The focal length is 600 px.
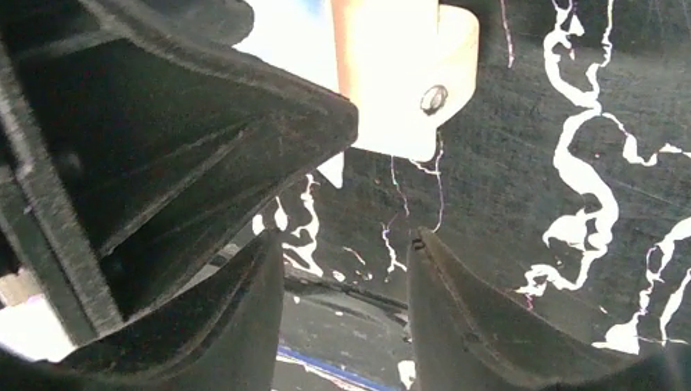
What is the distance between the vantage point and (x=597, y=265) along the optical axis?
0.23m

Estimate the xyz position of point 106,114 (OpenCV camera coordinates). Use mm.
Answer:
(-45, -15, 111)

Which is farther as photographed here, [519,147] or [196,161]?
[519,147]

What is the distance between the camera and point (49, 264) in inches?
4.15

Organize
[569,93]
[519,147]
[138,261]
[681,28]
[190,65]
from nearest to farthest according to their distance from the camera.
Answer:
1. [190,65]
2. [138,261]
3. [681,28]
4. [569,93]
5. [519,147]

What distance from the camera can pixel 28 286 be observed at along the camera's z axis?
4.76 inches

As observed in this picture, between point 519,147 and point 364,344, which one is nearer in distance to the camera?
point 519,147

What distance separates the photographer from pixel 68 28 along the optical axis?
9.3cm

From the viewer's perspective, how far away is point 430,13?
188 mm

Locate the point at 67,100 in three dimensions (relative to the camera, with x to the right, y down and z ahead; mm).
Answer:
(-49, -17, 105)

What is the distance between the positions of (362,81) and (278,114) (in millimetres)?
84

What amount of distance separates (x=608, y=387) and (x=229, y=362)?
0.06 m

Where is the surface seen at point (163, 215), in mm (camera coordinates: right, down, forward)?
(-41, 4, 135)

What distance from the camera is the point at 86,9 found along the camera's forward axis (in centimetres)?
8.8

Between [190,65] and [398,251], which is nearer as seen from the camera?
[190,65]

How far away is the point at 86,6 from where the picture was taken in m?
0.09

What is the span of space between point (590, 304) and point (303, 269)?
5.76 inches

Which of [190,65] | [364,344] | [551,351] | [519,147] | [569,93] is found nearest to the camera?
[551,351]

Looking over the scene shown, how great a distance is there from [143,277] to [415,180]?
0.14 meters

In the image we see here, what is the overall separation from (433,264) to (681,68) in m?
0.11

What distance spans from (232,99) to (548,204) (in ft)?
0.46

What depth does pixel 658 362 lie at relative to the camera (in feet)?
0.12

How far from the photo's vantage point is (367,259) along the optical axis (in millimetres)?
297
